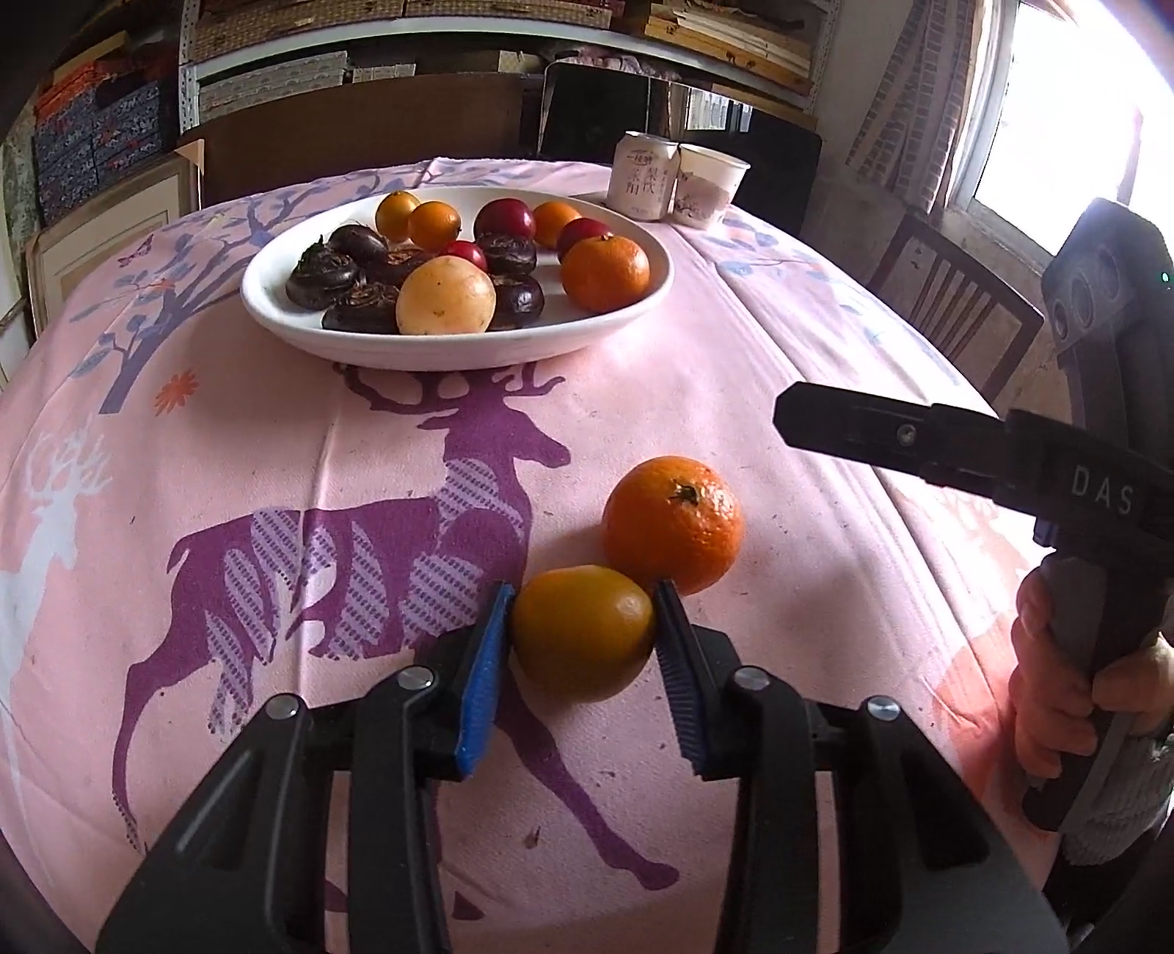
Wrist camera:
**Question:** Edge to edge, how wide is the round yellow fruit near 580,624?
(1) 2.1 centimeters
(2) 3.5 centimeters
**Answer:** (2)

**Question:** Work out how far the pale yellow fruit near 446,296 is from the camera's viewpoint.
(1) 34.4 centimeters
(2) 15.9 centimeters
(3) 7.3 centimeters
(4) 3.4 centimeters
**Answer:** (2)

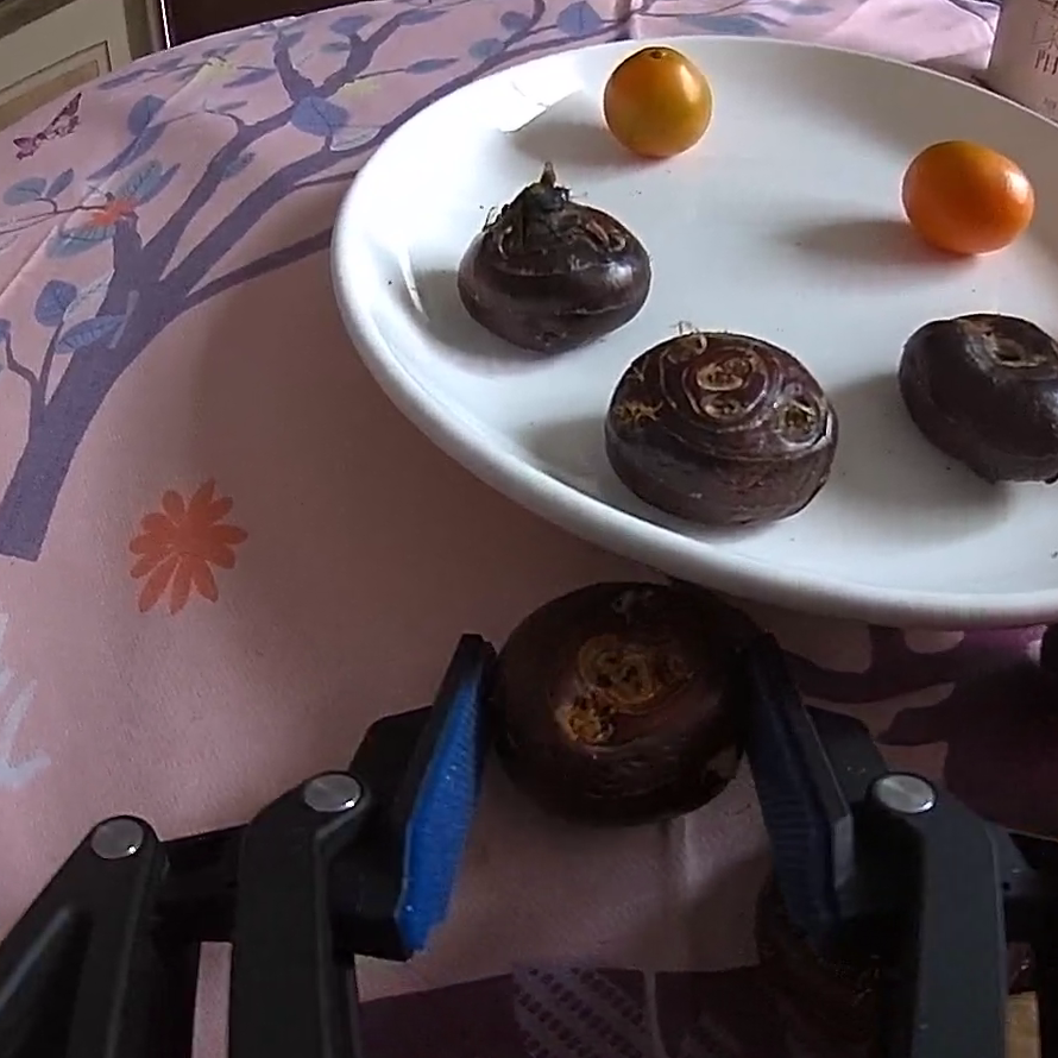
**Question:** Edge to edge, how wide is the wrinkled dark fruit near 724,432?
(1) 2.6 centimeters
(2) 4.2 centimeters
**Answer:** (2)

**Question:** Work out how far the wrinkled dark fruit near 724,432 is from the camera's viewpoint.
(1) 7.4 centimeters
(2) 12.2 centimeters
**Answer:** (2)

